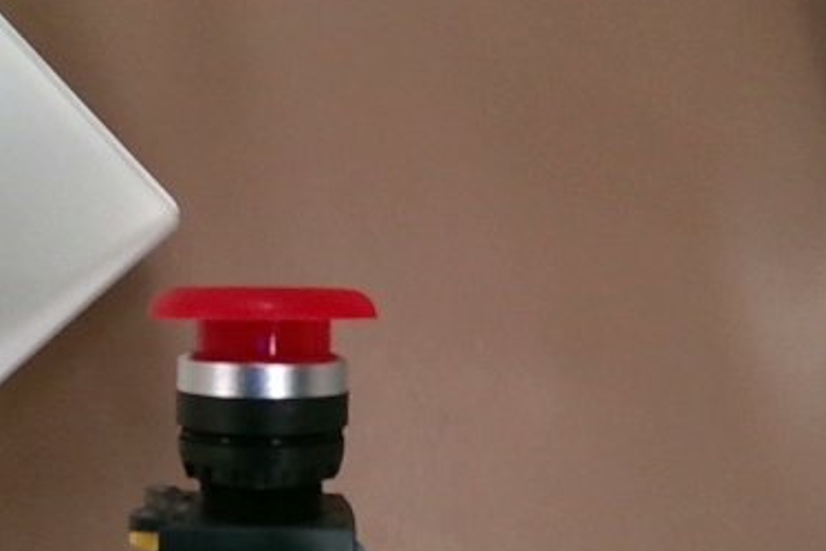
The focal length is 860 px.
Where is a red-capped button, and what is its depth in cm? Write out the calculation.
Location: (252, 325)
Edges: (264, 287), (264, 360)
Size in pixels = 360 − 287 = 73 px
True size ≈ 1.1 cm
Depth = focal length × true size ÷ size in pixels = 860 × 1.1 ÷ 73 = 13.0 cm
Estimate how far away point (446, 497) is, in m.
0.443
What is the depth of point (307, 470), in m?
0.133
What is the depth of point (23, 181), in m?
0.291
